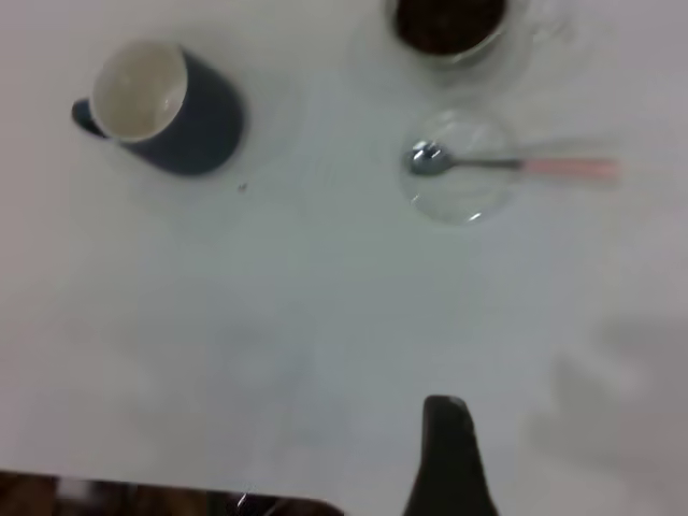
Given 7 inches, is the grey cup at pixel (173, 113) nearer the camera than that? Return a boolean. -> false
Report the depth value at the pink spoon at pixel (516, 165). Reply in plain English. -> About 18.6 inches.
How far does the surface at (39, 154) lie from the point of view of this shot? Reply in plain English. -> That's 23.6 inches.
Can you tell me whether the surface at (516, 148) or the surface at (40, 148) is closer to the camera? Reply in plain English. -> Going with the surface at (516, 148).
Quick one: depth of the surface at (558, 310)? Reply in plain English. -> 17.7 inches or so.
